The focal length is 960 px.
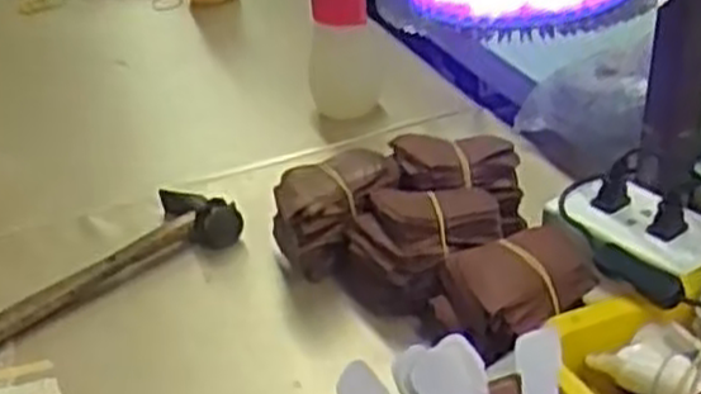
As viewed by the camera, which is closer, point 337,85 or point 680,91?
point 680,91

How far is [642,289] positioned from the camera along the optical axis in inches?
24.43

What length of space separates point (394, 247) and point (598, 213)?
163 mm

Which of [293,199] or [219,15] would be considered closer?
[293,199]

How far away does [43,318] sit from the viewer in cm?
69.0

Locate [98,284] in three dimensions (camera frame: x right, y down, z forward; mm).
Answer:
(-193, 66, 720)

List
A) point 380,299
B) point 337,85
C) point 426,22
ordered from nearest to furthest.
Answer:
point 426,22, point 380,299, point 337,85

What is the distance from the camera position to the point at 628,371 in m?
0.57

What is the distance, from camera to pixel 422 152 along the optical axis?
729 millimetres

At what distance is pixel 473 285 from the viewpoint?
602 mm

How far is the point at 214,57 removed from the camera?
47.57 inches

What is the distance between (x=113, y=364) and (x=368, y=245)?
0.639 ft

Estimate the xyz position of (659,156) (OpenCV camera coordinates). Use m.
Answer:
(0.218, -0.028, 0.704)

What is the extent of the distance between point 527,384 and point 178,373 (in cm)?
24.6

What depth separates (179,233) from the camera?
757 millimetres

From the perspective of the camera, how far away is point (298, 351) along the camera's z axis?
2.145 feet

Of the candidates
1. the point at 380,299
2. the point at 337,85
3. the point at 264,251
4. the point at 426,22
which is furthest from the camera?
the point at 337,85

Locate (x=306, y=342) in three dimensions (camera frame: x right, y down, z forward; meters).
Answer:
(-0.031, 0.101, 0.660)

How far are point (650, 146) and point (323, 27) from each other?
350 millimetres

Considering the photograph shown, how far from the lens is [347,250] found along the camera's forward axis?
681 mm

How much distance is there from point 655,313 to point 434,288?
0.457 ft

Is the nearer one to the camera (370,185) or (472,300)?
(472,300)

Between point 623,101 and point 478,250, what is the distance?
0.708 feet
